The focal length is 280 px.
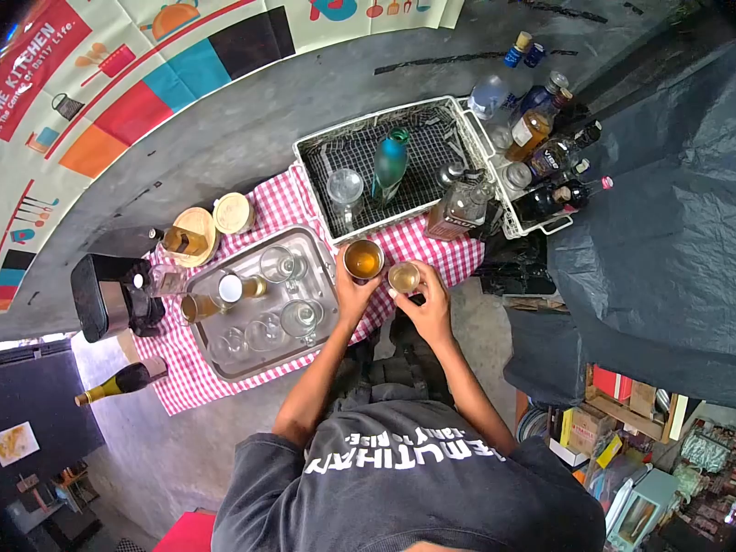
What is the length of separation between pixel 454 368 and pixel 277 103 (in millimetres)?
561

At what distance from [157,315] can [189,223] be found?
0.293 m

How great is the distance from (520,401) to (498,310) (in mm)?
562

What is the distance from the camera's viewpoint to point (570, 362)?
0.898m

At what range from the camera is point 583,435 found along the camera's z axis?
77.4cm

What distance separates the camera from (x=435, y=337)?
1.401ft

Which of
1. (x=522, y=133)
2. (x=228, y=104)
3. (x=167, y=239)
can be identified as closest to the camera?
(x=228, y=104)

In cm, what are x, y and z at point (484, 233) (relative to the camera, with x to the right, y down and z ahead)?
(28.4, -10.4, 64.3)

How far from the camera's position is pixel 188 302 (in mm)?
513

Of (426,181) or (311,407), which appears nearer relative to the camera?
(311,407)

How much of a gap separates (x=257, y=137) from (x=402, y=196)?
1.173 feet

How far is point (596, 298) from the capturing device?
2.090 feet

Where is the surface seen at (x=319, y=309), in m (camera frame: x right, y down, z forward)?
(-0.118, 0.081, 0.683)

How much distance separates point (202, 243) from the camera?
0.617 meters

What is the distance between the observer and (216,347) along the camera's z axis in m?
0.645

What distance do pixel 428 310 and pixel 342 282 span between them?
0.630 feet

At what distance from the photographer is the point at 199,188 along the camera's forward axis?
23.21 inches

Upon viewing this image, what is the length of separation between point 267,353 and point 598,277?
0.956 m

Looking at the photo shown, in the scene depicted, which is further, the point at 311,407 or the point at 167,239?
the point at 167,239

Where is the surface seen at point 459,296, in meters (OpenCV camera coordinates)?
(0.471, 0.107, 1.412)

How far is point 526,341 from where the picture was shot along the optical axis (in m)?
1.254

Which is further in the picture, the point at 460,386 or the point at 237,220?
the point at 237,220

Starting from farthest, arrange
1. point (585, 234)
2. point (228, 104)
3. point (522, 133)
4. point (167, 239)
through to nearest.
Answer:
point (585, 234), point (522, 133), point (167, 239), point (228, 104)
